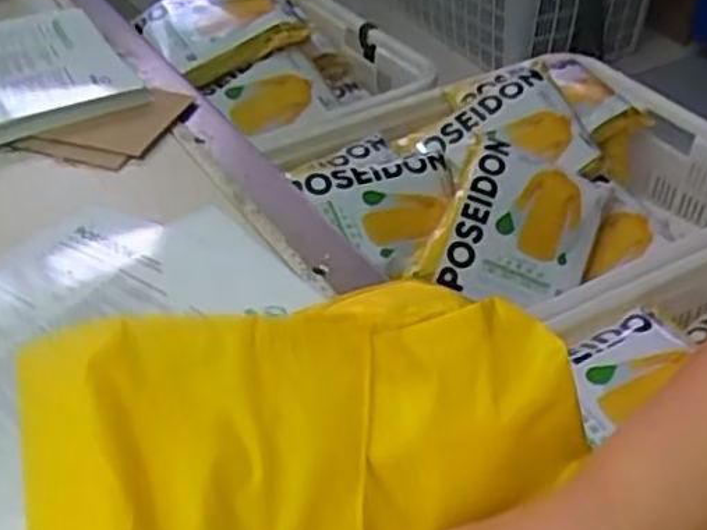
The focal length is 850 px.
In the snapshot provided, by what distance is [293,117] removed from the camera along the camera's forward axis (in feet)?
5.061

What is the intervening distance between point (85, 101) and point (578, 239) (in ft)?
2.952

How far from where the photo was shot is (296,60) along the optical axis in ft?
5.263

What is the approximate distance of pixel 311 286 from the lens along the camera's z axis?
0.512 meters

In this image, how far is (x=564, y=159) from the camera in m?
1.443

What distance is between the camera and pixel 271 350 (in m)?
0.344

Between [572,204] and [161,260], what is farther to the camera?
[572,204]

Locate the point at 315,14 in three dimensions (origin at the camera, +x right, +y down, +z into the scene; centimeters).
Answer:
(-8.4, -55.8, 187.7)

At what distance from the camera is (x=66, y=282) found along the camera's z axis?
0.498 m

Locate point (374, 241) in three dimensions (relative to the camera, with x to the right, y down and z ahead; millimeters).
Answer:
(32, -35, 1285)

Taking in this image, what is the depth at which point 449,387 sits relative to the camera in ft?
1.110

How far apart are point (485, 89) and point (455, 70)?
1330mm

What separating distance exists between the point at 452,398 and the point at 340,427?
47 mm

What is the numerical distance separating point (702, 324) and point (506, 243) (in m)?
0.306

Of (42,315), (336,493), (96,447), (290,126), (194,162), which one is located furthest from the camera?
(290,126)

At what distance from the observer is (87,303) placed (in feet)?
1.579

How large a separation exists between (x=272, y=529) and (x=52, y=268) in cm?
25.5

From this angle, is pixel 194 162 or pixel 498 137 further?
pixel 498 137

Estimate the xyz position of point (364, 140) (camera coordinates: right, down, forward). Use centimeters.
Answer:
(2.0, -22.8, 153.9)

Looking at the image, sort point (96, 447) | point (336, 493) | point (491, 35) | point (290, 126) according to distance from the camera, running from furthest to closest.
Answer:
point (491, 35) → point (290, 126) → point (336, 493) → point (96, 447)

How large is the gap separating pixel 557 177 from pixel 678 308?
0.923ft

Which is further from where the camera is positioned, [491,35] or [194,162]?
[491,35]

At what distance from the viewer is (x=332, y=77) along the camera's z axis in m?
1.912
